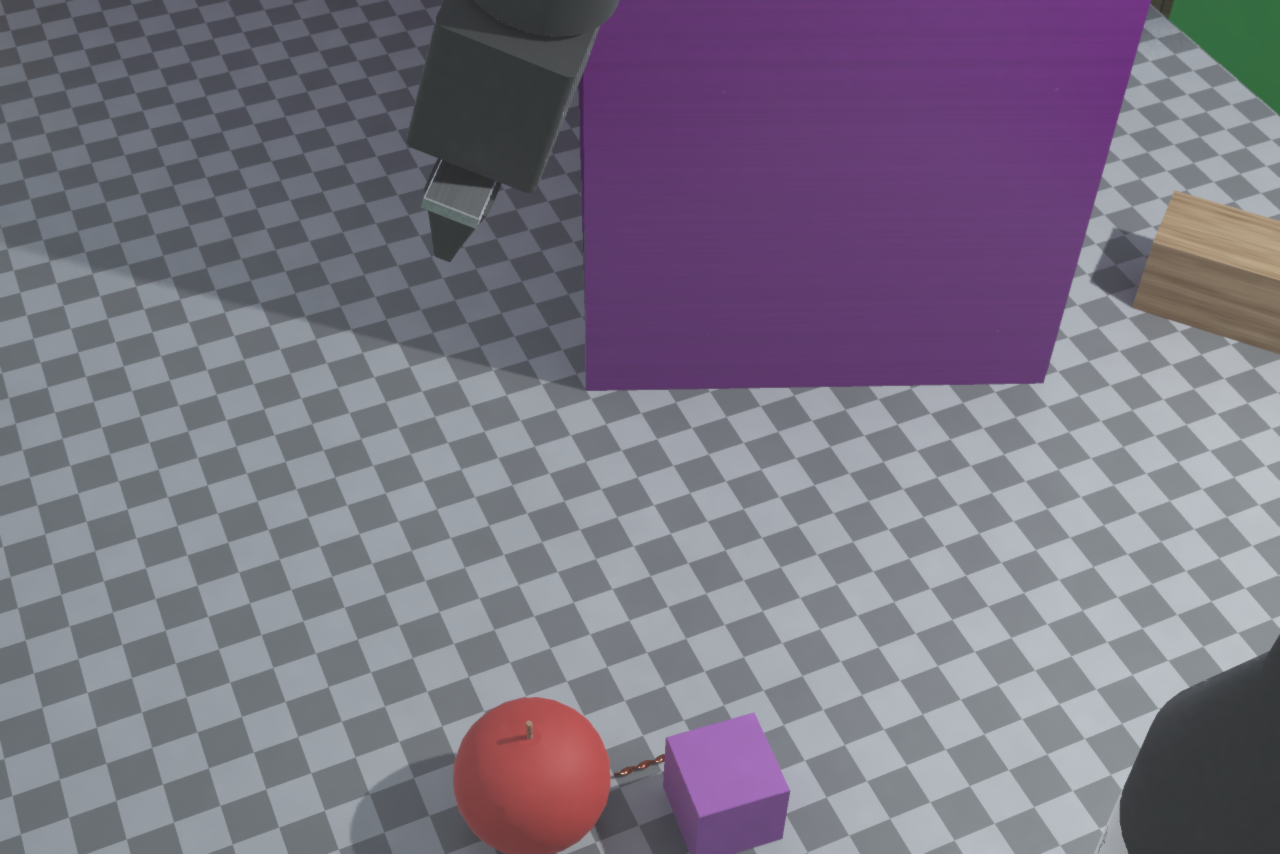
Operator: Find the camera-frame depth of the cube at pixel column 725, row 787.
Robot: about 69 centimetres
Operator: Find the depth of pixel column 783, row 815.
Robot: about 71 centimetres
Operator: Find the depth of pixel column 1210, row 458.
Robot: about 88 centimetres
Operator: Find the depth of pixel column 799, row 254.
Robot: about 84 centimetres
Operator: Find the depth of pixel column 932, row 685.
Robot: about 78 centimetres
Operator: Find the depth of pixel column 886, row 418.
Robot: about 90 centimetres
